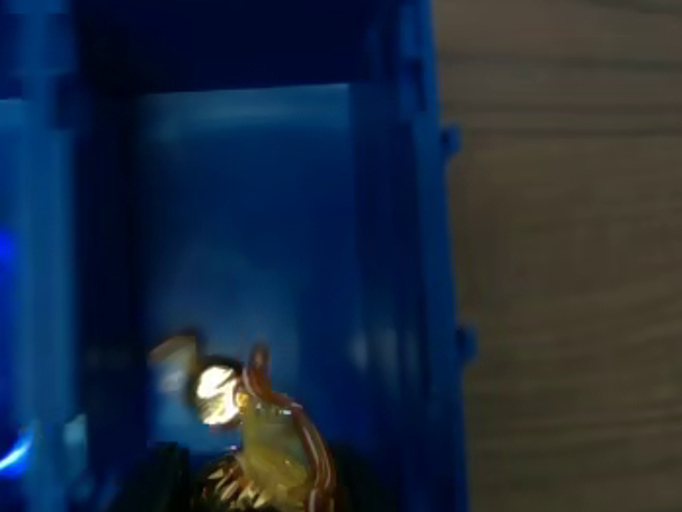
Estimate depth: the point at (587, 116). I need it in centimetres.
Estimated at 26.1 cm.
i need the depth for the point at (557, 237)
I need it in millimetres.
Close to 254 mm.
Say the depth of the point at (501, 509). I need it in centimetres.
Estimated at 23.9 cm.
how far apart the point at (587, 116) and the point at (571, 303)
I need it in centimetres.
About 7.4 cm apart.
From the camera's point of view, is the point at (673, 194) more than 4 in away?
yes
